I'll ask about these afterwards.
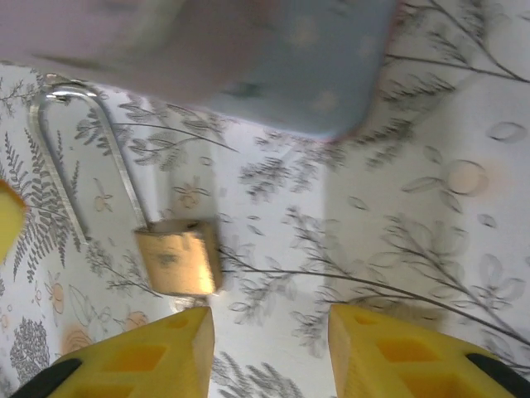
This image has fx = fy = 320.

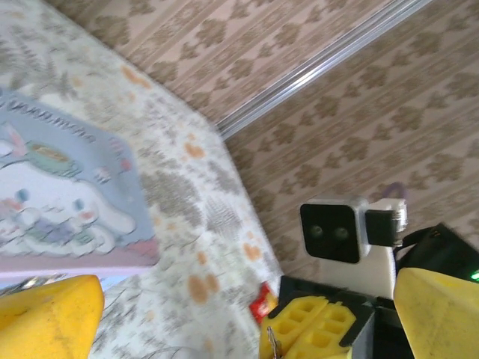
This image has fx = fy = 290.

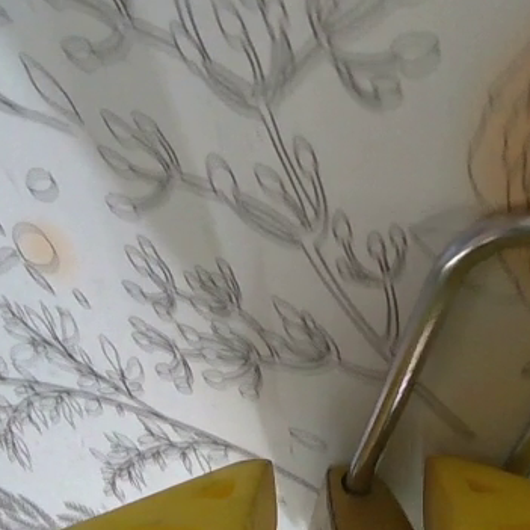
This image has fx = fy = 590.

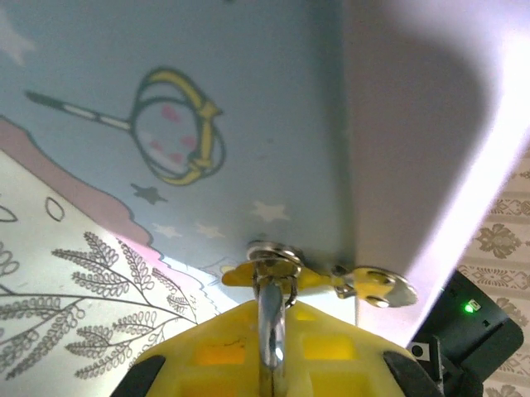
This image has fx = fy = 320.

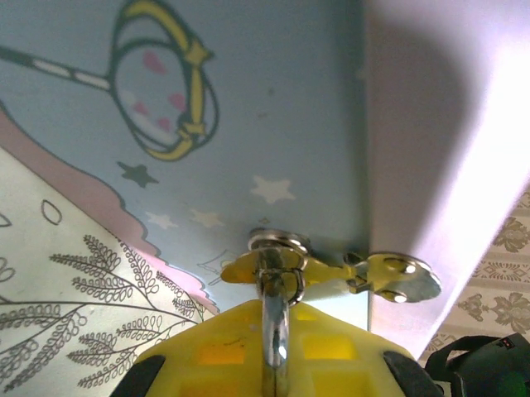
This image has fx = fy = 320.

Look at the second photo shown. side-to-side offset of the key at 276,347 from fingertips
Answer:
Roughly 0.6 inches right.
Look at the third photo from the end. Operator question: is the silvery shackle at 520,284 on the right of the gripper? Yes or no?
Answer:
Yes
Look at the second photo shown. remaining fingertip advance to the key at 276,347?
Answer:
0.9 inches ahead.
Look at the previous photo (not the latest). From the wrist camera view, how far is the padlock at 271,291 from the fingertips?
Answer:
The padlock at 271,291 is 1.1 inches away.
